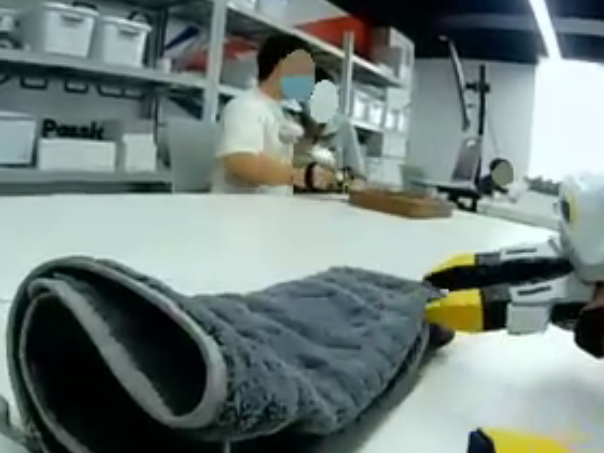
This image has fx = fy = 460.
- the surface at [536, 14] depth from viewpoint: 371 centimeters
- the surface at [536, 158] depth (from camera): 543 centimeters
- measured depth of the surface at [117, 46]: 203 centimeters
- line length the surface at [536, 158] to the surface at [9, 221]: 608 centimeters
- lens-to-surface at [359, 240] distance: 85 centimeters
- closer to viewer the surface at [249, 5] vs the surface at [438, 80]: the surface at [249, 5]
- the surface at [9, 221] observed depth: 60 centimeters
